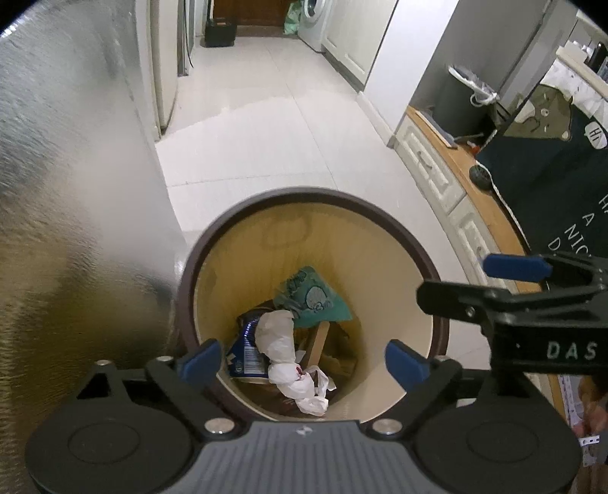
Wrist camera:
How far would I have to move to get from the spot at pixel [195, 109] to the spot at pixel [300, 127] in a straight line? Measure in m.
0.528 m.
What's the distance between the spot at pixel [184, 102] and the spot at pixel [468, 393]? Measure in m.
1.561 m.
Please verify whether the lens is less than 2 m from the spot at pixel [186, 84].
Yes.
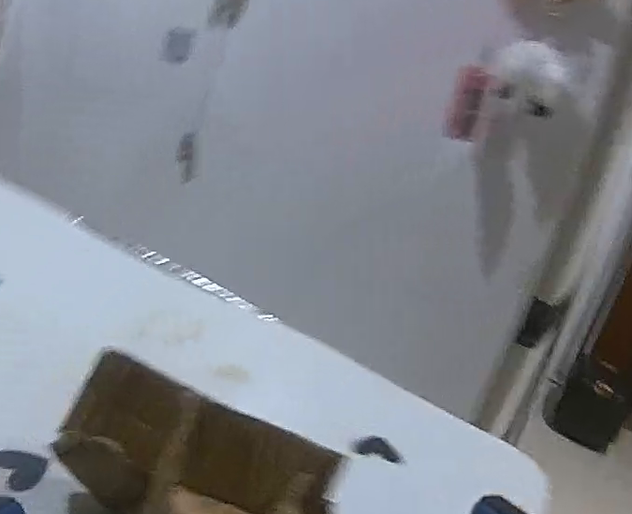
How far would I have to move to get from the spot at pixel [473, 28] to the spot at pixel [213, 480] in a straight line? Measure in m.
0.817 m.
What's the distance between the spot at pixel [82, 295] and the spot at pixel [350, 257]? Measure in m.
0.632 m.
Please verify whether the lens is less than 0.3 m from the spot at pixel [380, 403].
No.
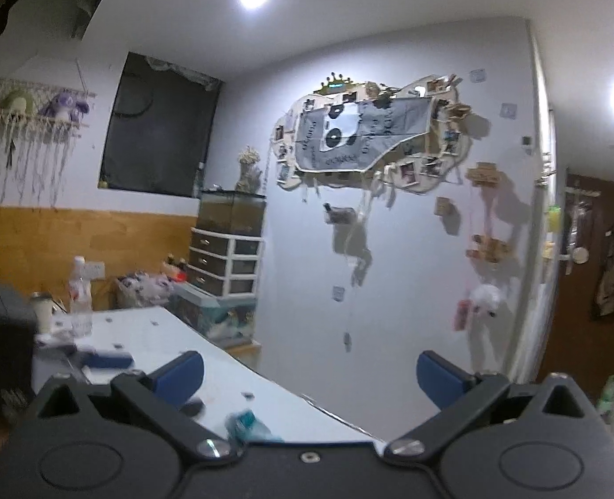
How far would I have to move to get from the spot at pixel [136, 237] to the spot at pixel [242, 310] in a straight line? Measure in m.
0.721 m.
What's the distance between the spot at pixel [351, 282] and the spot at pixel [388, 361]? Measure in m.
0.327 m.
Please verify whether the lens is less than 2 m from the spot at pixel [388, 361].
Yes.
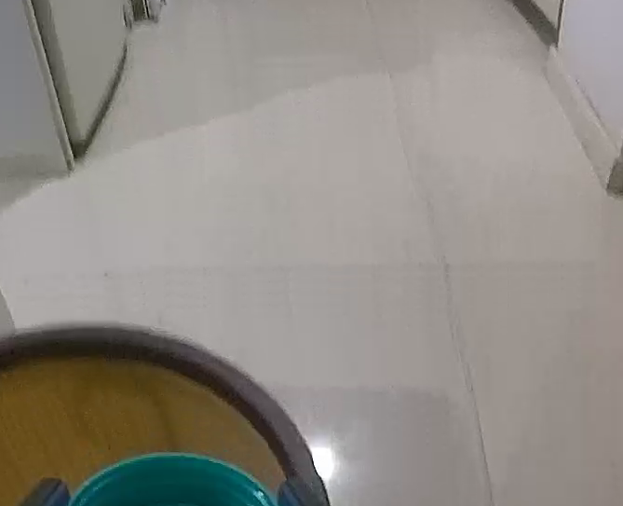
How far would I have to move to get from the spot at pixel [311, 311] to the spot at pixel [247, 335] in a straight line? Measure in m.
0.104 m.
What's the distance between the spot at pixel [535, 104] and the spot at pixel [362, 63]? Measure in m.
0.419 m.
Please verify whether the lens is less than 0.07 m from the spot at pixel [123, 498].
No.
